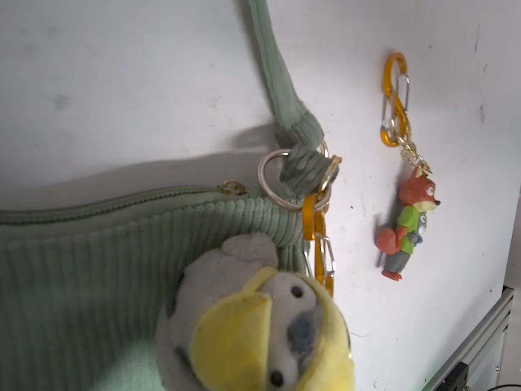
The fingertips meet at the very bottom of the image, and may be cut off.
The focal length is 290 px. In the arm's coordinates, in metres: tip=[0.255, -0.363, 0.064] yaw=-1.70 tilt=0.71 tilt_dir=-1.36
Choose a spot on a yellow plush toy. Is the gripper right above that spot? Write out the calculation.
Yellow plush toy: at (245, 333)
Spot straight below the gripper: (207, 325)
Gap right in the picture ≈ -0.013 m, ignoring height (the point only appears right of the landing spot because of the viewpoint)
Gap up in the picture ≈ 0.028 m, ignoring height (the point only appears below the landing spot because of the viewpoint)
Picture right, in the arm's axes = (cos(yaw), sin(yaw)) = (cos(-1.70), sin(-1.70)) = (-0.129, -0.992)
Picture up, in the arm's axes = (-sin(yaw), cos(yaw)) = (0.992, -0.129)
Move = gap right × picture right + gap up × picture up = -0.013 × (-0.129, -0.992) + 0.028 × (0.992, -0.129) = (0.029, 0.009) m
New position = tip + move = (0.255, -0.363) + (0.029, 0.009) = (0.284, -0.354) m
Length of the move = √(0.029² + 0.009²) = 0.030 m
Lined up (within 0.02 m)? 0.030 ≥ 0.02, so no
